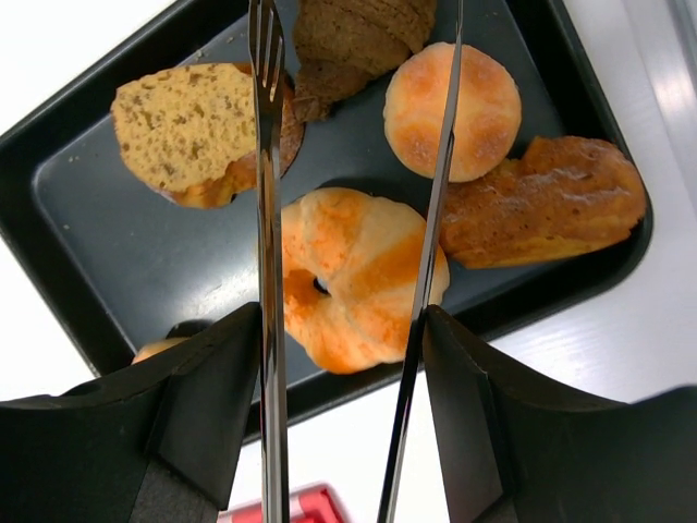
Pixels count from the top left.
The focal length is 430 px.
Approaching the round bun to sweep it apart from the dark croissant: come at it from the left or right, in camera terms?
left
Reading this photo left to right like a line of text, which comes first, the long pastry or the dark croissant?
the dark croissant
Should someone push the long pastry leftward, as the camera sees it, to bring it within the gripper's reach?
yes
